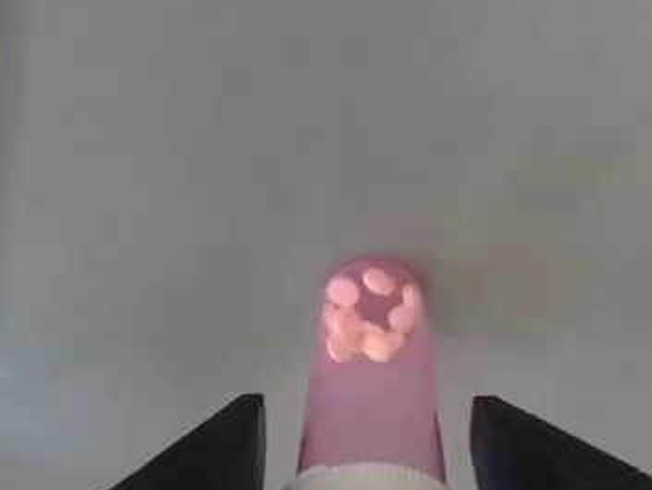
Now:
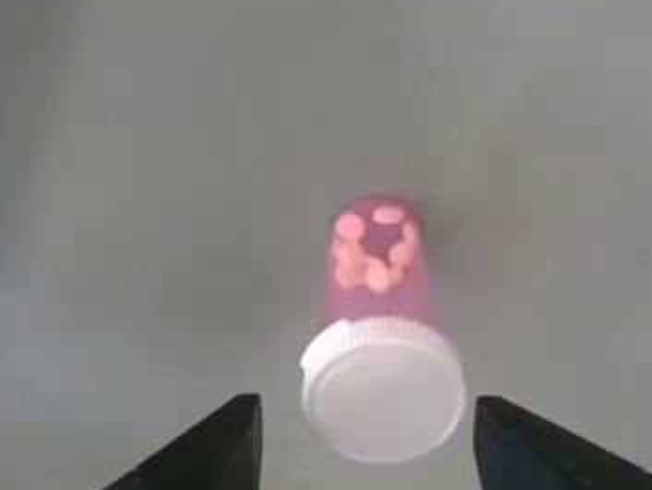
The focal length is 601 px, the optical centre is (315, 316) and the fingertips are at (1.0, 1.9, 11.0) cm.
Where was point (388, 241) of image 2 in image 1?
[387, 306]
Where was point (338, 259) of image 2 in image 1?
[330, 328]
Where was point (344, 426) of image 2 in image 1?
out of view
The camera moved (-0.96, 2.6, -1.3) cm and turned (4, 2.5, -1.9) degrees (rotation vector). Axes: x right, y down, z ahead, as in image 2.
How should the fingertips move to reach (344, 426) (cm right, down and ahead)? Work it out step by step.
In image 1: out of view, so can't triangulate
Depth by eye ~ 9.9 cm
Right of the camera = (x - centre x) * depth / focal length = (344 - 315) * 9.9 / 601 = 0.5 cm
Down from the camera = (y - centre y) * depth / focal length = (426 - 316) * 9.9 / 601 = 1.8 cm
Offset = (right, down, depth) - fingertips = (0.5, 1.8, 9.9) - (1.0, 1.9, 11.0) = (-0.5, -0.1, -1.1) cm
Between the fingers? yes
